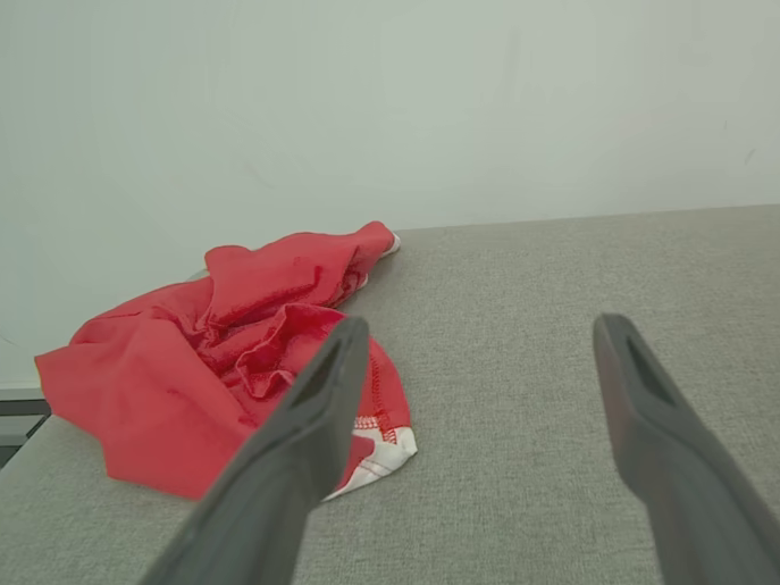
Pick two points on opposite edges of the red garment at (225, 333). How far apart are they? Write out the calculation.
Actual size ≈ 19.1 cm
Edge pixels: (101, 443), (338, 235)
Size in pixels = √((338 - 101)² + (443 - 235)²) = 315 px
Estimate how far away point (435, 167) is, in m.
0.654
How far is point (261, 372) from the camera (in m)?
0.304
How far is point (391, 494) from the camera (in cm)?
25.4
